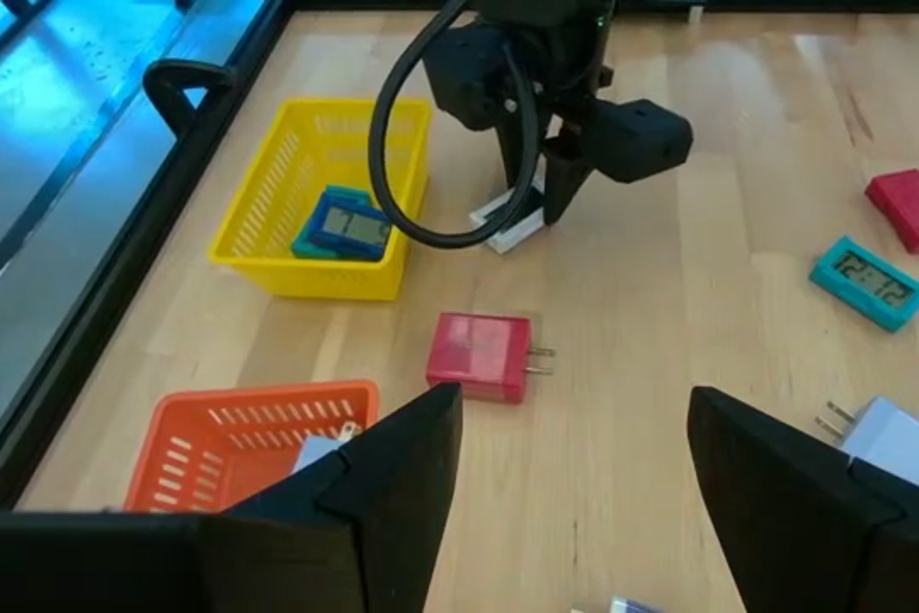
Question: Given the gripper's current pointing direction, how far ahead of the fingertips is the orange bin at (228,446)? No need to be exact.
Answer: 16 centimeters.

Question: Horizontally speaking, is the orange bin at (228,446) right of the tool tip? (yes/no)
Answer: No.

